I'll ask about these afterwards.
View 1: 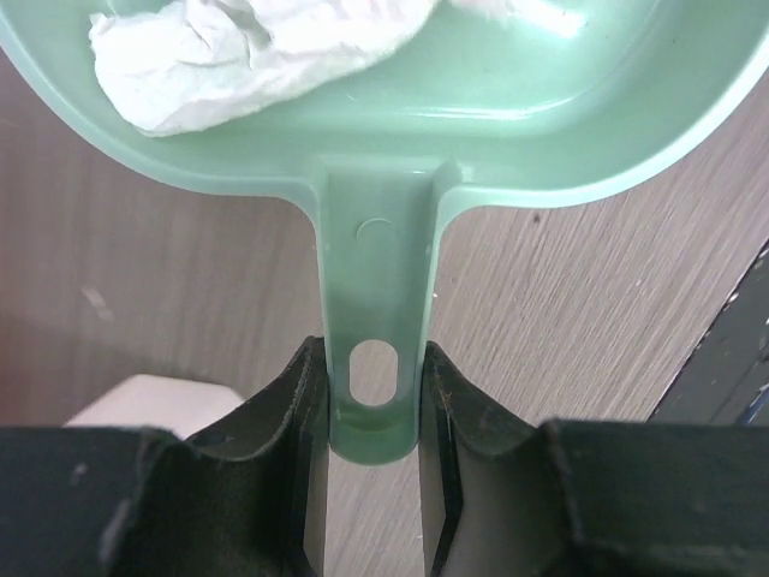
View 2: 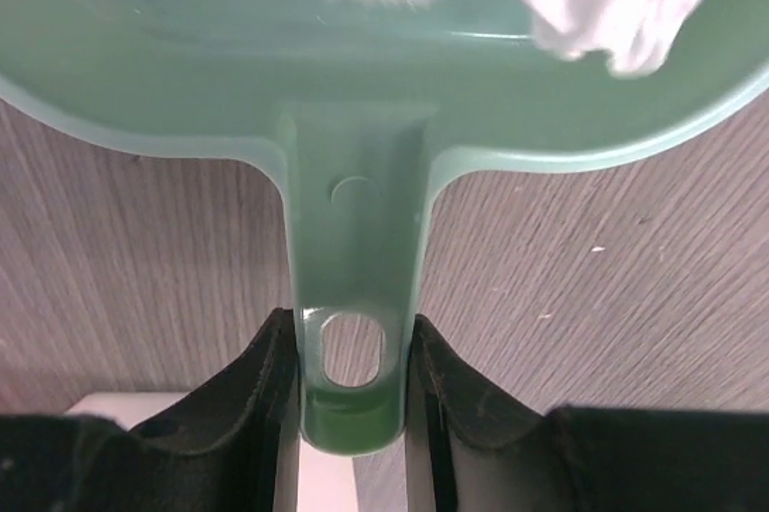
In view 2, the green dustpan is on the left.
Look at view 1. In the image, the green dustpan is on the right.
